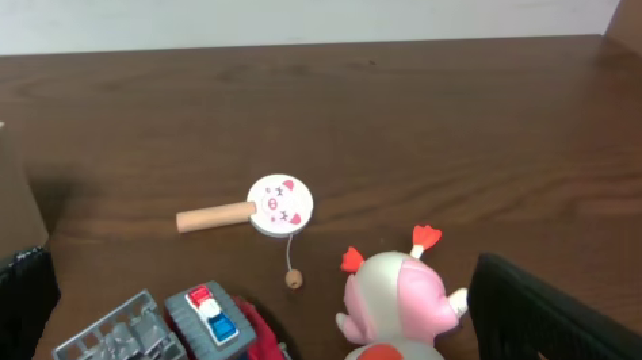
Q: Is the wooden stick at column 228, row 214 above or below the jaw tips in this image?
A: above
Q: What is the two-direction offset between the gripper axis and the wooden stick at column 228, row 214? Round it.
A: left 1 inch and down 5 inches
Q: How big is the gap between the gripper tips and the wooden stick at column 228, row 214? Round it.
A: 9 inches
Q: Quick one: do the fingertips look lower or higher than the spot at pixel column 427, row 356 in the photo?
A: higher
